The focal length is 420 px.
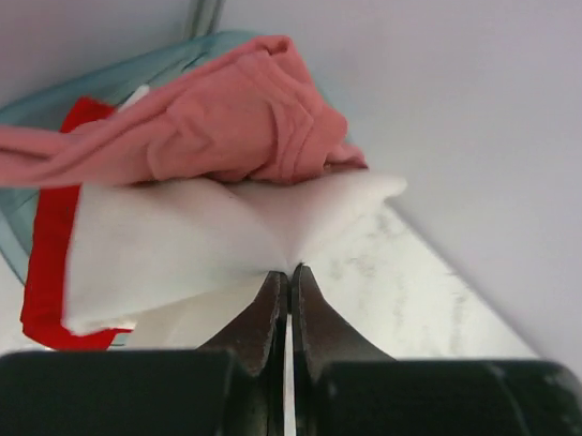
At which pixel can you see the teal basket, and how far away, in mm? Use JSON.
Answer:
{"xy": [13, 229], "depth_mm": 375}

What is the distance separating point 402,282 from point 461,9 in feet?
1.12

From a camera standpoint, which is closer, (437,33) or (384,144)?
(437,33)

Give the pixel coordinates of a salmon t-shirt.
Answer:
[230, 128]

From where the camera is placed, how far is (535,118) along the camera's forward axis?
0.39 meters

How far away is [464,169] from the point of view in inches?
18.77

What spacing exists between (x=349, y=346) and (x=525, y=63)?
373mm

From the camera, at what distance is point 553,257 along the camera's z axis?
1.587 feet

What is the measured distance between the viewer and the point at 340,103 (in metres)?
0.52

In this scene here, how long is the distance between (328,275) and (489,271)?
0.23m

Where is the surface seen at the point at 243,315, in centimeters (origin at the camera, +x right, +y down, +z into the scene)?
(-1.1, 2.3, 9.8)

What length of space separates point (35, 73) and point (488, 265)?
0.56m

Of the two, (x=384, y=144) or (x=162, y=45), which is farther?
(x=384, y=144)

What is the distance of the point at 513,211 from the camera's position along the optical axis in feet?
1.55

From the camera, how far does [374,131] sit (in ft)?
1.71

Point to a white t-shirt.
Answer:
(177,240)

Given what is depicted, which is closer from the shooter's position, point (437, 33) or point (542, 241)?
point (437, 33)

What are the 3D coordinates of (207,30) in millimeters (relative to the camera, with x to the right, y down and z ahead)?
(-101, -228, 512)

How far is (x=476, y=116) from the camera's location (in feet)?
1.38

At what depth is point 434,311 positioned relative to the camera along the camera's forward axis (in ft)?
1.89
